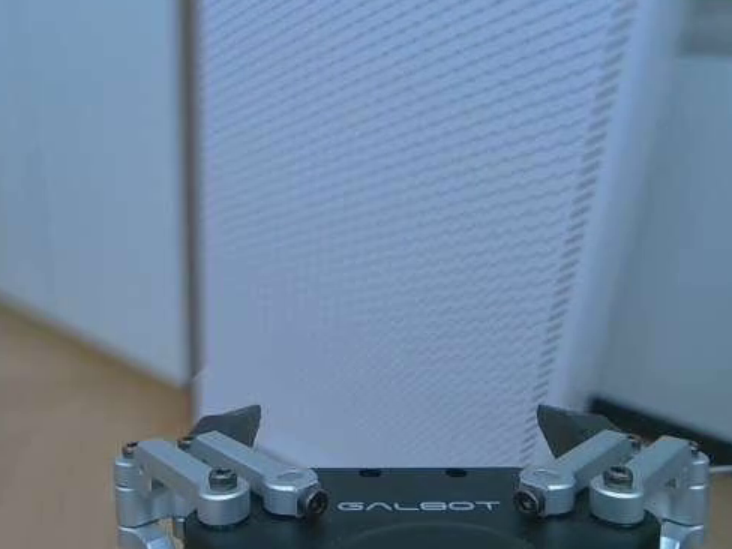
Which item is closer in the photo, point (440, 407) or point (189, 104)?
point (440, 407)

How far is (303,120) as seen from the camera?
27.02 inches

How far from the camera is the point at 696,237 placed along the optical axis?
2.947 feet

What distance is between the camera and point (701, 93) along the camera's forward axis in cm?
83.8

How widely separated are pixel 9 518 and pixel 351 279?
20.53 inches

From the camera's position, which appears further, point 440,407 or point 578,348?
point 440,407

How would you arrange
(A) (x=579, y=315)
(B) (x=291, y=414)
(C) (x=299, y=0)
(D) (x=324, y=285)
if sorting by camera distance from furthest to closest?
(B) (x=291, y=414) → (D) (x=324, y=285) → (C) (x=299, y=0) → (A) (x=579, y=315)

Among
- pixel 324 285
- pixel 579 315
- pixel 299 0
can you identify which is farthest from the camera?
pixel 324 285

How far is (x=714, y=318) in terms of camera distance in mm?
918

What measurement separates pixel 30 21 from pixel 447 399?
84.4cm

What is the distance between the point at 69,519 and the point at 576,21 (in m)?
0.797

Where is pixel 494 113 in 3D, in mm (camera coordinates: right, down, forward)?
(123, -155, 568)

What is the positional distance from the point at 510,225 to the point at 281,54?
325 millimetres

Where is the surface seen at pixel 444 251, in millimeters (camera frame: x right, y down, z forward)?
(85, -25, 640)

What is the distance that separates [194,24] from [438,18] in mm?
353

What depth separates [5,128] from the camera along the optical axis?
1.017 meters

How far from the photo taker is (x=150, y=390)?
0.989m

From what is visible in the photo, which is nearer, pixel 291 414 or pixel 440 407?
pixel 440 407

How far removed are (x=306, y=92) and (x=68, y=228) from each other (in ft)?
1.881

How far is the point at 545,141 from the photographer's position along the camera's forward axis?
1.801ft

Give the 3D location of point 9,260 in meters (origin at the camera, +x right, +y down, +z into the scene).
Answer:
(-0.673, -0.027, 1.116)

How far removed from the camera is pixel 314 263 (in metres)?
0.737

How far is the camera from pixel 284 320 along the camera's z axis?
78.8cm
